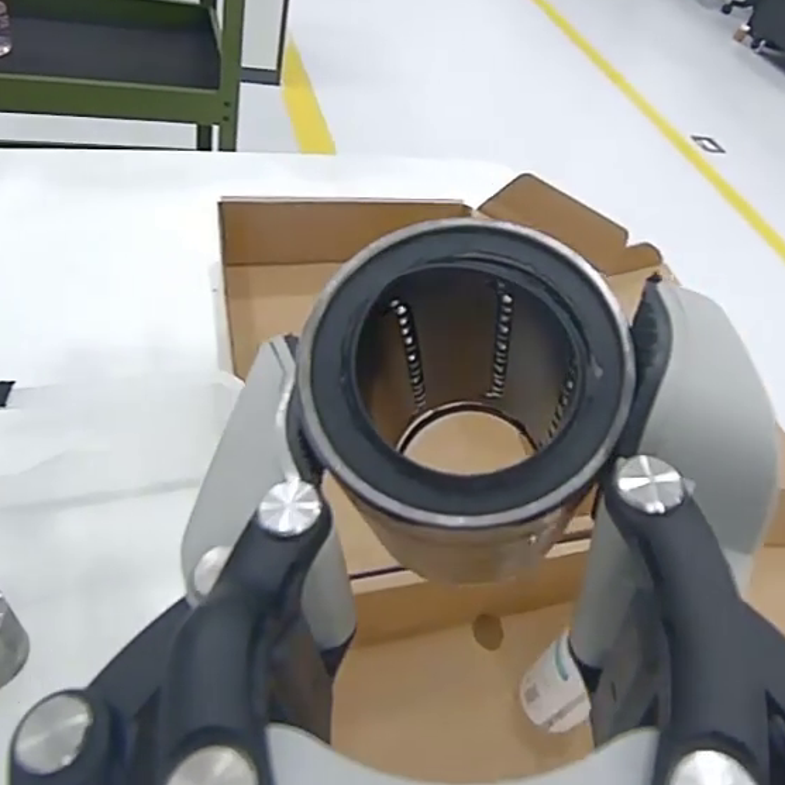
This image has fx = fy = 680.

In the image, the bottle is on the right.
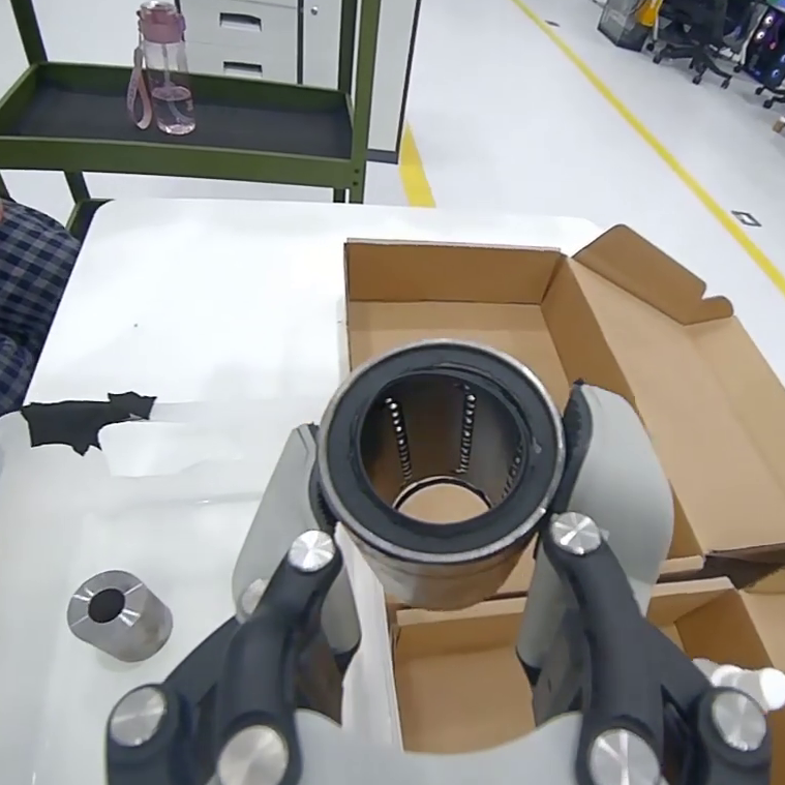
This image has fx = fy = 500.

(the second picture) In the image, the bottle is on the left.
